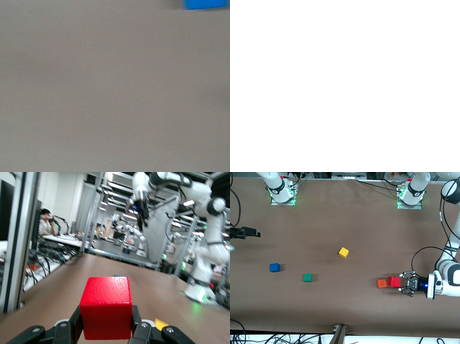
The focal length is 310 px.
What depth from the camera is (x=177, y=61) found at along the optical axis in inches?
19.30

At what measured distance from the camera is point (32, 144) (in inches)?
25.14

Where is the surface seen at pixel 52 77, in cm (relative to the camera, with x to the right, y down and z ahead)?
(-11.4, -1.5, 56.2)

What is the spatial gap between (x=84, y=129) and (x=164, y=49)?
217 millimetres

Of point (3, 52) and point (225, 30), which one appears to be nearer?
point (225, 30)

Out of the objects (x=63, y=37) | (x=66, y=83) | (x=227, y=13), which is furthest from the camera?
(x=66, y=83)

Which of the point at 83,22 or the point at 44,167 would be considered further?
the point at 44,167

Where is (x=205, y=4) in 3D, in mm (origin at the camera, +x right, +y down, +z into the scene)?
(115, -105, 404)

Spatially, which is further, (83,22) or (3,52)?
(3,52)

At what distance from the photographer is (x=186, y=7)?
411 millimetres

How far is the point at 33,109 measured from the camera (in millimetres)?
603

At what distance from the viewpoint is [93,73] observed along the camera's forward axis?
53.7cm

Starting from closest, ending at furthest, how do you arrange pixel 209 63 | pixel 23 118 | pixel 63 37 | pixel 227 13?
pixel 227 13
pixel 209 63
pixel 63 37
pixel 23 118

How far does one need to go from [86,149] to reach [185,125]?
198mm

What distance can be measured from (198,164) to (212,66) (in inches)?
7.17

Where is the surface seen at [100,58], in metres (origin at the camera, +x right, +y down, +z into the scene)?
(-0.024, -0.046, 0.522)

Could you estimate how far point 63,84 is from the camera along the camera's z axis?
561 millimetres

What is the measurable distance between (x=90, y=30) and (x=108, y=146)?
0.724 ft

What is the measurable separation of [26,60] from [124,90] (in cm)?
18.7

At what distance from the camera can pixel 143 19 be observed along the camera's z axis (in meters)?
0.48

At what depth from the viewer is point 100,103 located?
1.828ft

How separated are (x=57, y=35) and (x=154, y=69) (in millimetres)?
171

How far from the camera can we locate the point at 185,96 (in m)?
0.51
